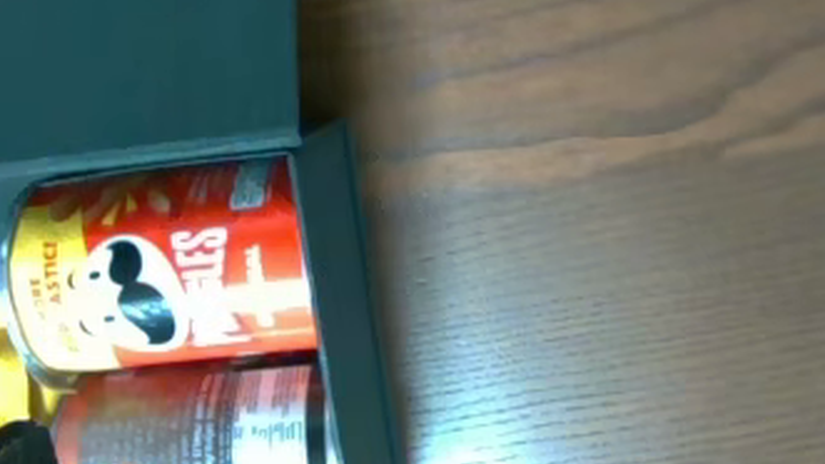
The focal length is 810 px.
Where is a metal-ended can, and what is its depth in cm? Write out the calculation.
Location: (150, 270)
Endpoints: (0, 292), (303, 247)
Size in the image = sqrt((303 - 0)**2 + (292 - 247)**2) = 306 px
True size ~ 9.8 cm
Distance from the camera = focal length * true size / size in the image = 810 * 9.8 / 306 = 25.9 cm
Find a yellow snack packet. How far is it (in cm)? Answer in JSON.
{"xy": [1, 397], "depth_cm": 30.2}
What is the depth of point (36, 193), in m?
0.267
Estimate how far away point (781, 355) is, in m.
0.316
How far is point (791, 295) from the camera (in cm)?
31.1
